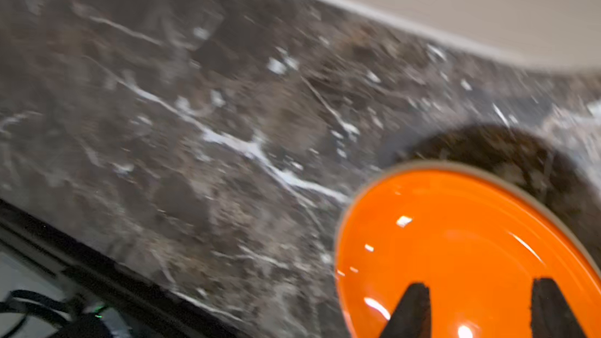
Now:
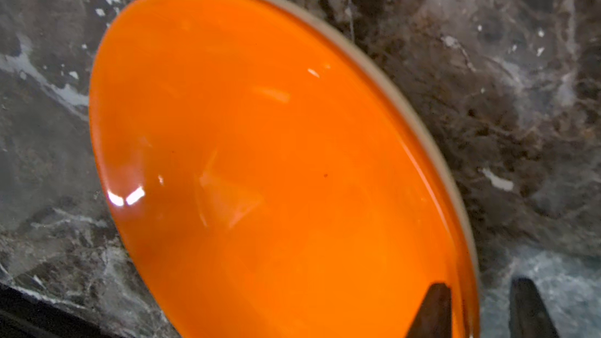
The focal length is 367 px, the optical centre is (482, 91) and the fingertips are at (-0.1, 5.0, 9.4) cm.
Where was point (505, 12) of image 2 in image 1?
out of view
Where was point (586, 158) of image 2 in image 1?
out of view
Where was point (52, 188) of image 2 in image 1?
[244, 232]
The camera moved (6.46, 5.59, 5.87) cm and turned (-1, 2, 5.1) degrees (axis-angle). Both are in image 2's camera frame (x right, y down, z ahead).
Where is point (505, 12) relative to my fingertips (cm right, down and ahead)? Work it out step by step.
Match in image 1: out of view, so can't triangulate
Depth ≈ 9.4 cm
Right of the camera = (x − centre x) × depth ÷ focal length = (505 − 482) × 9.4 ÷ 367 = 0.6 cm
Down from the camera = (y − centre y) × depth ÷ focal length = (12 − 91) × 9.4 ÷ 367 = -2.0 cm
Offset = (right, down, depth) − fingertips = (0.6, -2.0, 9.4) − (-0.1, 5.0, 9.4) = (0.7, -7.0, 0.0) cm
Between the fingers? no
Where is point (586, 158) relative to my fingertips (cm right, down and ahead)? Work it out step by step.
Match in image 1: out of view, so can't triangulate
Depth ≈ 9.8 cm
Right of the camera = (x − centre x) × depth ÷ focal length = (586 − 482) × 9.8 ÷ 367 = 2.8 cm
Down from the camera = (y − centre y) × depth ÷ focal length = (158 − 91) × 9.8 ÷ 367 = 1.8 cm
Offset = (right, down, depth) − fingertips = (2.8, 1.8, 9.8) − (-0.1, 5.0, 9.4) = (2.9, -3.2, 0.4) cm
Between the fingers? no
